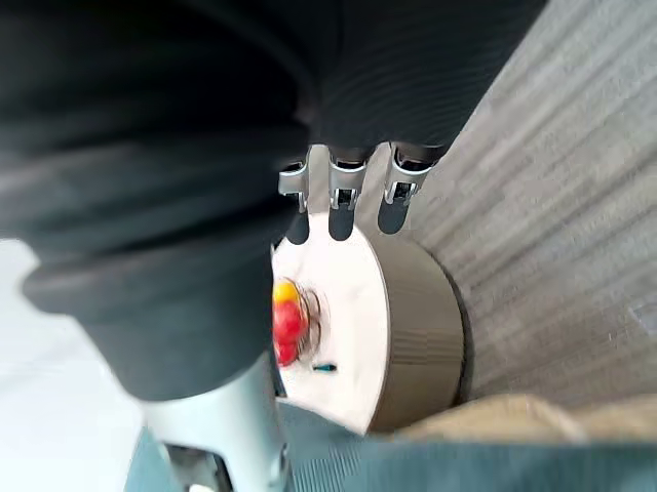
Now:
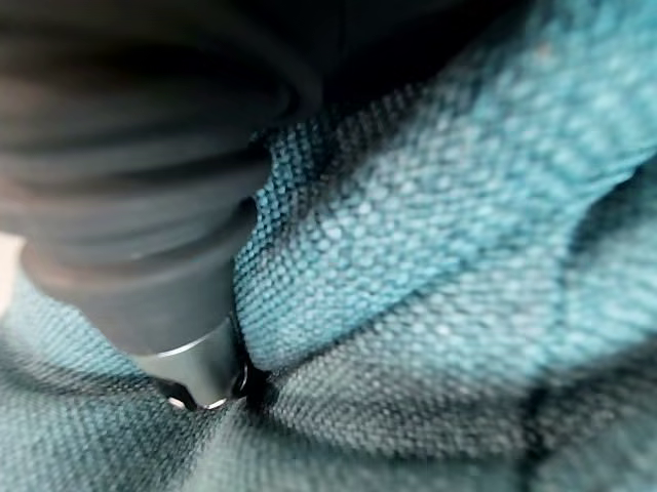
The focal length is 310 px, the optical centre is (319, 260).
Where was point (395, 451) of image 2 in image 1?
out of view
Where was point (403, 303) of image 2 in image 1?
out of view
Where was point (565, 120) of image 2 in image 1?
out of view
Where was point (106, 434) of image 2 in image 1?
out of view
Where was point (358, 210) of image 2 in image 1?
out of view
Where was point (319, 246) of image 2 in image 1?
out of view
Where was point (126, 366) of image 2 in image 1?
out of view
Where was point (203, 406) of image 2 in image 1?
out of view
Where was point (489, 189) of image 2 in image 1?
out of view
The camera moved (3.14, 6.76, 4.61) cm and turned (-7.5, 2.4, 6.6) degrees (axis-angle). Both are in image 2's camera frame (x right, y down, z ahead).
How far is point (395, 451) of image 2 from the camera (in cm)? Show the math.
Same point in image 1: out of view, so can't triangulate
Depth by eye: about 5.4 cm
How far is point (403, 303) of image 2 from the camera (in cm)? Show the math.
Same point in image 1: out of view, so can't triangulate
Depth by eye: about 5.5 cm
